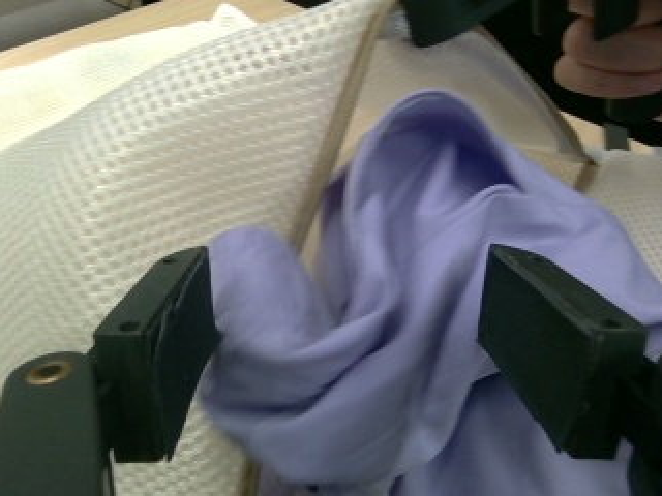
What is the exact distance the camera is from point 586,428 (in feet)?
0.227

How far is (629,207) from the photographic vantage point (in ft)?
0.848

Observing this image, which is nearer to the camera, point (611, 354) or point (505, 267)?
point (611, 354)

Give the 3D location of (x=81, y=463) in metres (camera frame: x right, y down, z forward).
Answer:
(-0.028, 0.024, 0.048)

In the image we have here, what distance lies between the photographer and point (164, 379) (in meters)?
0.069

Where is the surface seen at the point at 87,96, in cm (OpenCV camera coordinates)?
(-18.8, -11.8, 33.4)

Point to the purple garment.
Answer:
(443, 207)

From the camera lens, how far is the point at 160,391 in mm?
68

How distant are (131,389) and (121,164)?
88 mm

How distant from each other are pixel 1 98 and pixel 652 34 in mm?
399

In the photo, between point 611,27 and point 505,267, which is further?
point 611,27

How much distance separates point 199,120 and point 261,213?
34mm

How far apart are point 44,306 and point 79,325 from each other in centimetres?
1.5

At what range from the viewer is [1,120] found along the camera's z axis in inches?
12.20

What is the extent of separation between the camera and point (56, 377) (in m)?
0.061

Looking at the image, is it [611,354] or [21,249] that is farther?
[21,249]

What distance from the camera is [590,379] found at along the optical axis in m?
0.067

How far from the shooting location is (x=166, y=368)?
0.071m
